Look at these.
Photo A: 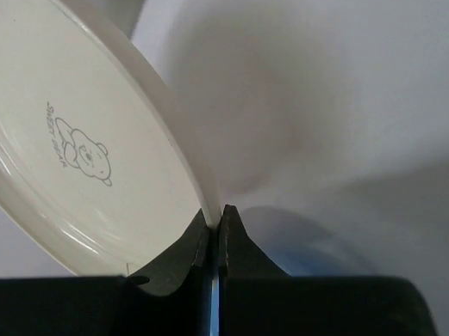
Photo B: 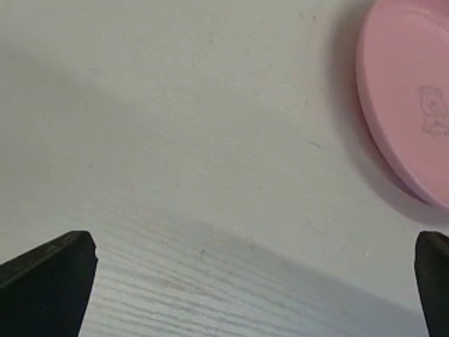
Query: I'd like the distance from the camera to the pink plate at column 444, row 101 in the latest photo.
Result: The pink plate at column 444, row 101 in the latest photo lies at roughly 442 millimeters from the camera.
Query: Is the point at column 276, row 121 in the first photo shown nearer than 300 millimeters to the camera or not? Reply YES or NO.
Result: YES
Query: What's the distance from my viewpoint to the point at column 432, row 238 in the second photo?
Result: The picture puts the point at column 432, row 238 in the second photo at a depth of 131 millimeters.
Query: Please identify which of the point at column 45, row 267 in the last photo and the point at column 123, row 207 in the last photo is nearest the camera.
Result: From the camera's viewpoint, the closer of the point at column 45, row 267 in the last photo and the point at column 123, row 207 in the last photo is the point at column 45, row 267 in the last photo.
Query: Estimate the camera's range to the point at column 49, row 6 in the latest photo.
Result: Measured from the camera, the point at column 49, row 6 in the latest photo is 307 millimeters away.
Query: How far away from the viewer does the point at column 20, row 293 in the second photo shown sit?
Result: By my estimate, the point at column 20, row 293 in the second photo shown is 109 millimeters from the camera.
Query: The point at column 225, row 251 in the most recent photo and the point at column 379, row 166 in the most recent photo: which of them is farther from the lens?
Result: Ranking the point at column 225, row 251 in the most recent photo and the point at column 379, row 166 in the most recent photo by depth, the farther comes out as the point at column 379, row 166 in the most recent photo.
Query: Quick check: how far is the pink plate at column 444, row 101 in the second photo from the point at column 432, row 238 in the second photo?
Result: The pink plate at column 444, row 101 in the second photo and the point at column 432, row 238 in the second photo are 345 millimeters apart.
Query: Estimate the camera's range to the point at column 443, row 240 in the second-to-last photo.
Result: The depth of the point at column 443, row 240 in the second-to-last photo is 126 millimeters.
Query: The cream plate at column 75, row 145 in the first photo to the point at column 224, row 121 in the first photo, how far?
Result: The Euclidean distance from the cream plate at column 75, row 145 in the first photo to the point at column 224, row 121 in the first photo measures 101 millimeters.
